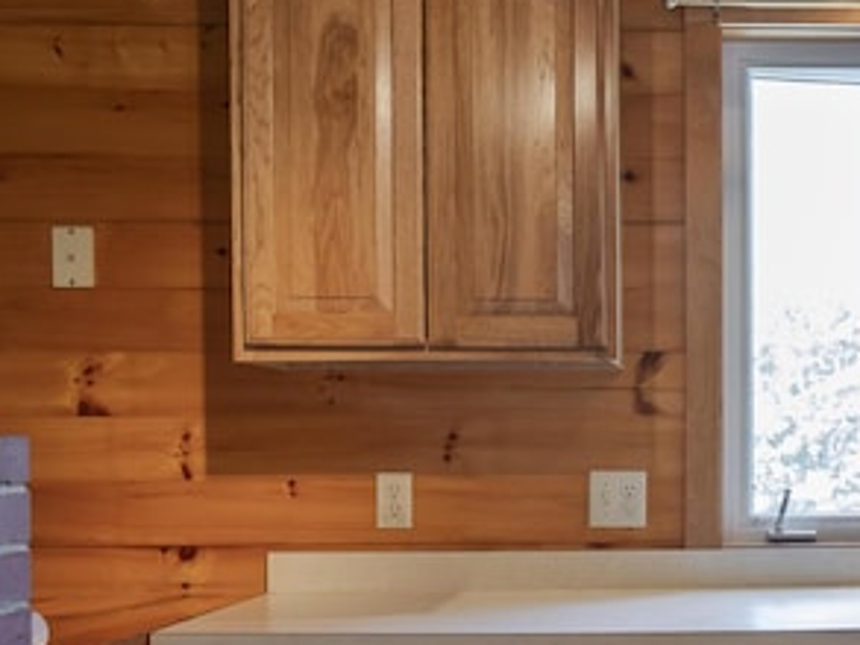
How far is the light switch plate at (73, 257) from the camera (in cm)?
264.3
